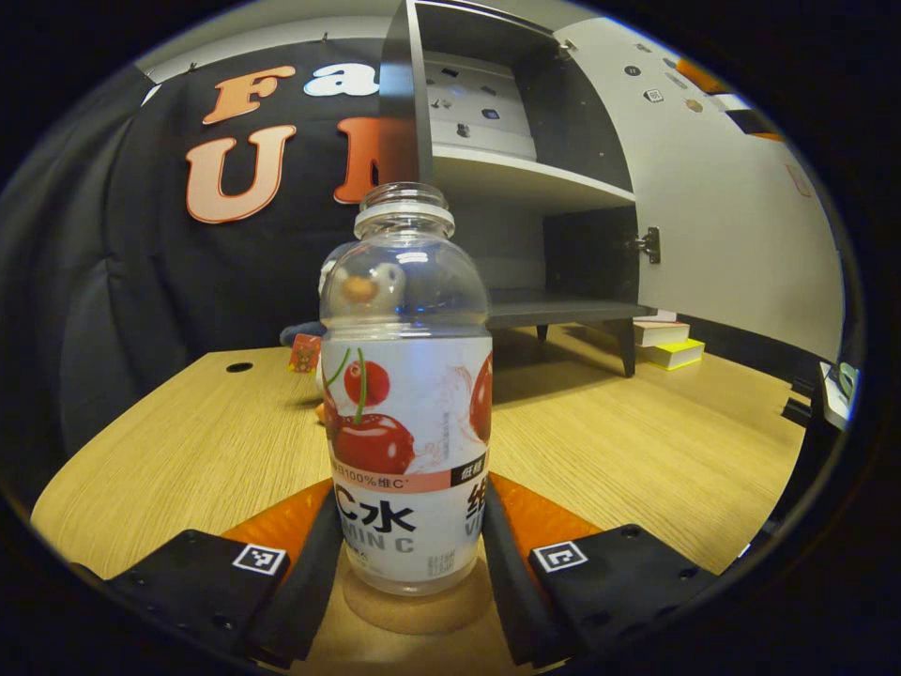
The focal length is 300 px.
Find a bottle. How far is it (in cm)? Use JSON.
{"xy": [404, 311], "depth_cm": 9.0}
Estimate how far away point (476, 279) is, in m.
0.103
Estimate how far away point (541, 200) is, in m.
0.409
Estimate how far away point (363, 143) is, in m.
0.590
